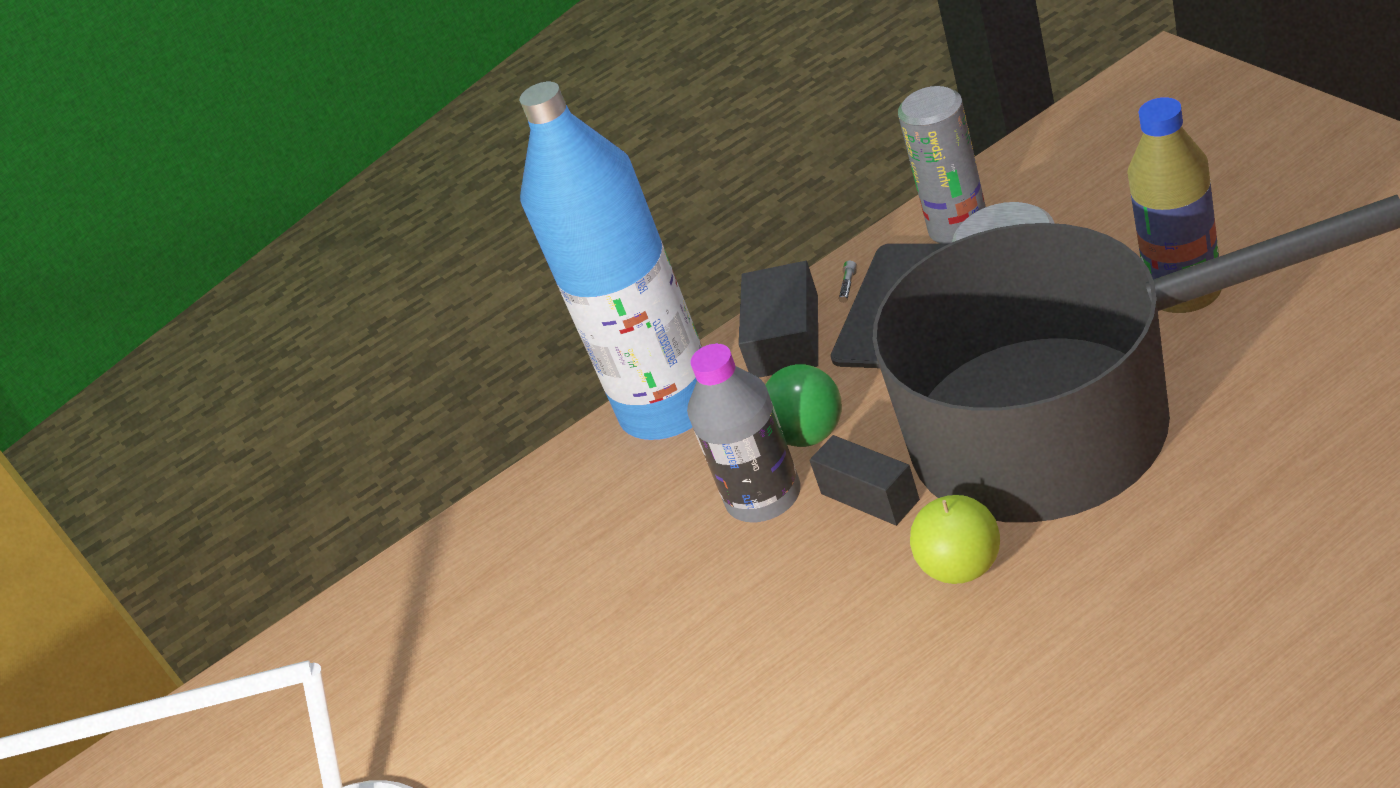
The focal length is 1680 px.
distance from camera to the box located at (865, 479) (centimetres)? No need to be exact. 122
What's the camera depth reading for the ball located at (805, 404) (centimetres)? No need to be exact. 128
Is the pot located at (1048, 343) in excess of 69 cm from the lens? Yes.
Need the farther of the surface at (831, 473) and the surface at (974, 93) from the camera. surface at (974, 93)
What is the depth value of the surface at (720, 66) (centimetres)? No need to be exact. 365
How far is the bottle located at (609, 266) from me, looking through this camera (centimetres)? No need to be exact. 126
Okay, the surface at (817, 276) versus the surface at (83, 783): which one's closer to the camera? surface at (83, 783)
